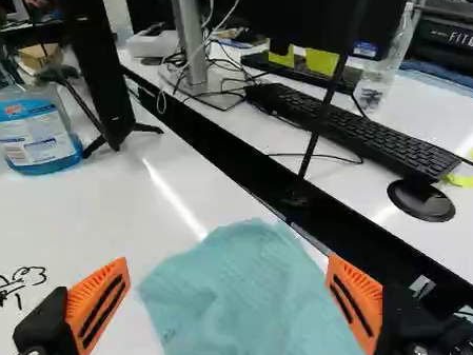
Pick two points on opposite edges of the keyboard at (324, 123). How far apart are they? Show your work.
Physical size ~ 42.1 cm
Opposite edges: (246, 92), (447, 172)
Size in pixels = sqrt((447 - 246)**2 + (172 - 92)**2) = 216 px
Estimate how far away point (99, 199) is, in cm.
37.7
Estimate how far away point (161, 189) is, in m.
0.394
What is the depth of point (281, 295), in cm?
23.8
